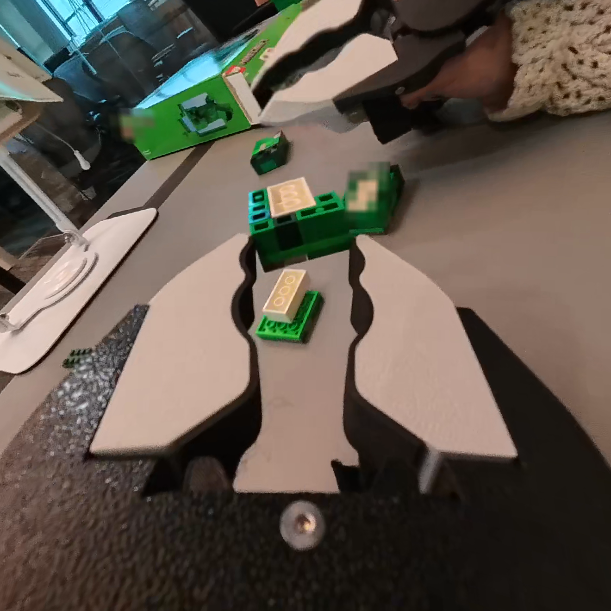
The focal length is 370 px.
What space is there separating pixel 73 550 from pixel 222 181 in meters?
0.409

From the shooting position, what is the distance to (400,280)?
103 mm

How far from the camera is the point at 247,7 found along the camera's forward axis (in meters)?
1.294

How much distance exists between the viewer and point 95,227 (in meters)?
0.509

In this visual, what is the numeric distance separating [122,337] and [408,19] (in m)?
0.211

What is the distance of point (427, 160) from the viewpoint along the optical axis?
0.846 feet

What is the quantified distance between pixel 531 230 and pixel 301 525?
184mm

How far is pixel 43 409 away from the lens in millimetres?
70

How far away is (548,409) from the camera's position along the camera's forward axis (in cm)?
7.3

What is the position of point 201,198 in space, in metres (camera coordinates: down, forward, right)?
(-0.125, 0.410, -0.118)

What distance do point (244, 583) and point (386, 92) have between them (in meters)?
0.219

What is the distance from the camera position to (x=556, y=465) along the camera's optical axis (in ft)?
0.212

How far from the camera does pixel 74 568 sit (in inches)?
1.93

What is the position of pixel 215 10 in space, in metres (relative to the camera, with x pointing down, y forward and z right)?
(-1.043, 1.193, -0.317)

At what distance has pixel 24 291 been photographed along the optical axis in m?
0.489

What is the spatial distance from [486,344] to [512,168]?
0.178 m

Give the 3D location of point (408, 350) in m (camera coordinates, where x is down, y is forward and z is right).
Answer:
(0.009, 0.083, 0.023)
